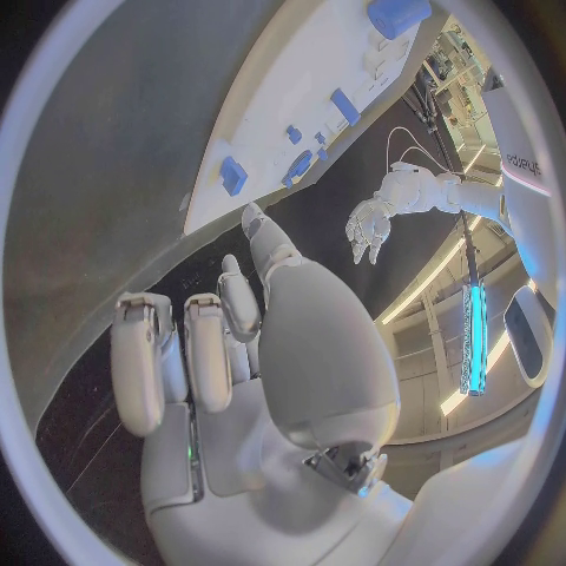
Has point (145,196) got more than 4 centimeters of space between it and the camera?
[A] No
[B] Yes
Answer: [B]
